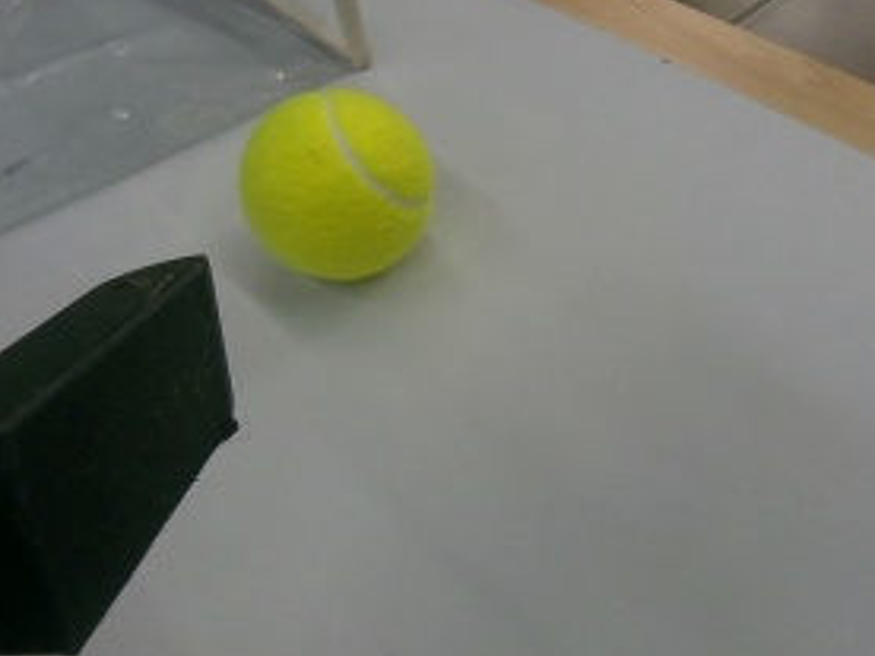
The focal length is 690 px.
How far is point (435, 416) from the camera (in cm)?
22.6
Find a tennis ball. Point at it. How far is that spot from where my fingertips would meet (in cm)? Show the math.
Where the fingertips would meet: at (570, 331), depth ≈ 11.2 cm
Tennis ball: at (337, 160), depth ≈ 21.8 cm
Ahead = object depth - fingertip depth = 21.8 - 11.2 = 10.6 cm
Right of the fingertips ≈ -6.5 cm
Down from the fingertips ≈ -4.8 cm
Distance = √(ahead² + right² + down²) = √(10.6² + (-6.5)² + (-4.8)²) = 13.3 cm
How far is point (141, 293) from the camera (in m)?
0.076
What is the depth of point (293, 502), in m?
0.205
